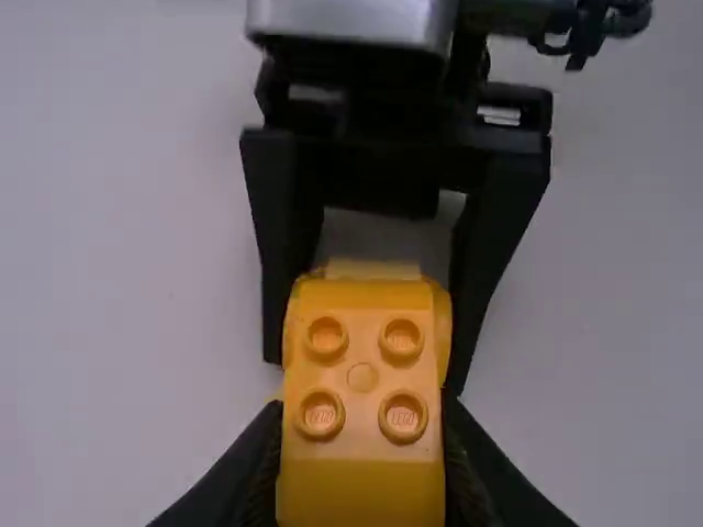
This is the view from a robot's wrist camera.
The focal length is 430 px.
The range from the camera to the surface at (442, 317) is 10.3 cm.
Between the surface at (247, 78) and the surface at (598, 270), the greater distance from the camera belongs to the surface at (247, 78).
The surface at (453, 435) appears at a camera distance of 7.5 cm.
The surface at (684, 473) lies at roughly 14.6 cm from the camera.
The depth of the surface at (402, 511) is 7.8 cm.
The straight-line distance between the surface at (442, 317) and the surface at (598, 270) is 13.2 cm.
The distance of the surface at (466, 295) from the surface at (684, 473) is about 9.9 cm.
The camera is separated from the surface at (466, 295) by 14.0 cm.
